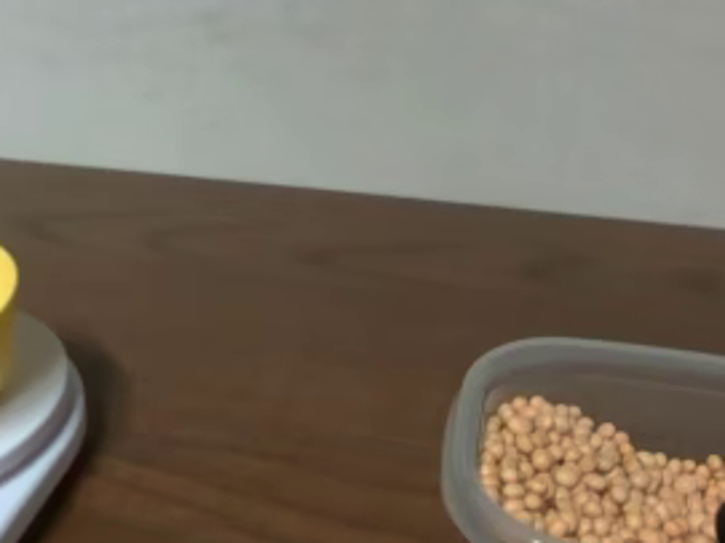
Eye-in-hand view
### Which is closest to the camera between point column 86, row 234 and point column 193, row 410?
point column 193, row 410

